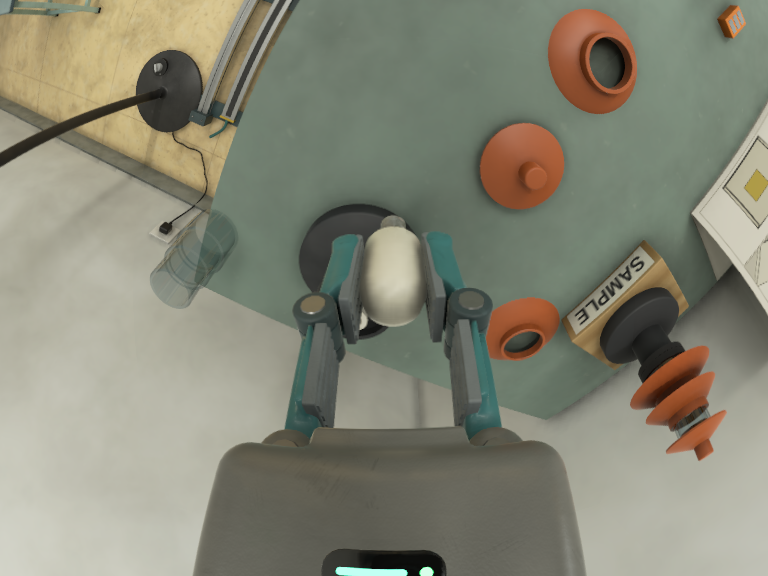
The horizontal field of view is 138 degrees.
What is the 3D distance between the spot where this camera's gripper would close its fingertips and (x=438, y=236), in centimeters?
2.5

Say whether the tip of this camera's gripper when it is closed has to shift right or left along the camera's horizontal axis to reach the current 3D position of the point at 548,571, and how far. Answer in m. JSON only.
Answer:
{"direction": "right", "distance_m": 0.022}

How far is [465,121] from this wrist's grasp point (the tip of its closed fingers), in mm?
172

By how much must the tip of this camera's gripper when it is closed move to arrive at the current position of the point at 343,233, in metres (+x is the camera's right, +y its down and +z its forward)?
(-0.039, -0.042, 0.139)

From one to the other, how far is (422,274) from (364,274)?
0.023 meters

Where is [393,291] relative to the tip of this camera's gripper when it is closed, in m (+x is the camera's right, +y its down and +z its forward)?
(-0.001, 0.007, -0.022)

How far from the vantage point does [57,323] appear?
0.489 metres

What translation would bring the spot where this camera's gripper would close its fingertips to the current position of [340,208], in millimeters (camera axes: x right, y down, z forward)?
(-43, -65, 142)

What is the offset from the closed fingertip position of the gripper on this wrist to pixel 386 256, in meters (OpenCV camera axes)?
(-0.003, -0.007, -0.013)

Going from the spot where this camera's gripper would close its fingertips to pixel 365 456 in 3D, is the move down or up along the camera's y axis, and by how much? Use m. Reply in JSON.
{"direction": "down", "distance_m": 0.037}

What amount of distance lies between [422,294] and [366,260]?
0.028 metres

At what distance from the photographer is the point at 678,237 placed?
10.98 inches

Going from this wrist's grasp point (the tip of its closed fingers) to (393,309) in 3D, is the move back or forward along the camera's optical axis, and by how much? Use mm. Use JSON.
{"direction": "back", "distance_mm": 20}

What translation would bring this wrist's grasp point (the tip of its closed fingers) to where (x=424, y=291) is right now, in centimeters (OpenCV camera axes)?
(1.2, 0.7, -1.5)

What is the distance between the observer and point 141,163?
3.272ft

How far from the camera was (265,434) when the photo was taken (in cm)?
67.2

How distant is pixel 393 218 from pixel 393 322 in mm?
65

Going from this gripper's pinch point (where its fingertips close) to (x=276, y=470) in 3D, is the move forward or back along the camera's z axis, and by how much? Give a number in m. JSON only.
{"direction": "back", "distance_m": 0.087}

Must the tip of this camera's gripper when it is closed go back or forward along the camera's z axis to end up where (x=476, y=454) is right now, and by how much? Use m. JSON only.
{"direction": "back", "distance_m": 0.085}

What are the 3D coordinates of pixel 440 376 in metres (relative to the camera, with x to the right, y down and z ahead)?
(0.081, 0.127, 0.442)
